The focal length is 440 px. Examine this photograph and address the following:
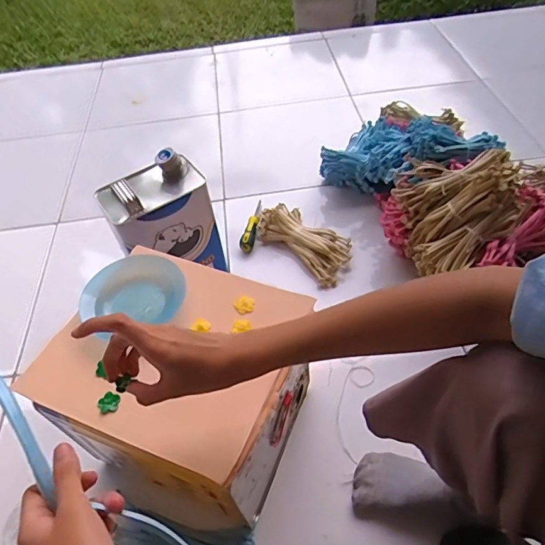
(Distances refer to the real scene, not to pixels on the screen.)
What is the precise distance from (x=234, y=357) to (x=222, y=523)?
366mm

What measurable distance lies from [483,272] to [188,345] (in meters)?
0.243

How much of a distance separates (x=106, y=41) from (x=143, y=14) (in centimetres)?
26.4

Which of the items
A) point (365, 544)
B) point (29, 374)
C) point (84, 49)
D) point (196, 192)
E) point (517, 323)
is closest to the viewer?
point (517, 323)

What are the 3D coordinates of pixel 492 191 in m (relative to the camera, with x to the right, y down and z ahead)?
(0.353, -0.130, 0.708)

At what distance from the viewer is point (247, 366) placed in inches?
14.99

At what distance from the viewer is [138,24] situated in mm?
2133

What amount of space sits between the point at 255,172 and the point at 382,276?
0.781m

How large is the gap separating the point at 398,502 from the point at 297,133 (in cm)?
104.8

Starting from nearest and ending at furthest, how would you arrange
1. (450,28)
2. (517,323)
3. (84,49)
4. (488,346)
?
(517,323), (488,346), (450,28), (84,49)

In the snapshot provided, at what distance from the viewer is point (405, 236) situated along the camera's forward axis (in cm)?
81.1

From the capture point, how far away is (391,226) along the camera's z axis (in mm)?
813

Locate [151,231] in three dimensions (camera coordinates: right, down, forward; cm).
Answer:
(-19.5, -6.6, 71.6)

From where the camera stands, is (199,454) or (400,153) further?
(400,153)

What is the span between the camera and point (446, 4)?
2095 millimetres

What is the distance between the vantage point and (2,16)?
228.1 centimetres

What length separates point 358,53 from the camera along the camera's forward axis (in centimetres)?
152.8

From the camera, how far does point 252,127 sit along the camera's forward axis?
144.1 cm

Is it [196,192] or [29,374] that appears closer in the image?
[29,374]

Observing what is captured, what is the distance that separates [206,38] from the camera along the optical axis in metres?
2.070

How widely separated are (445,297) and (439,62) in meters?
1.579

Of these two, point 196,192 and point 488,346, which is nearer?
point 488,346

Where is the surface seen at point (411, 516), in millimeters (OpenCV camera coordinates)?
(182, 320, 577)
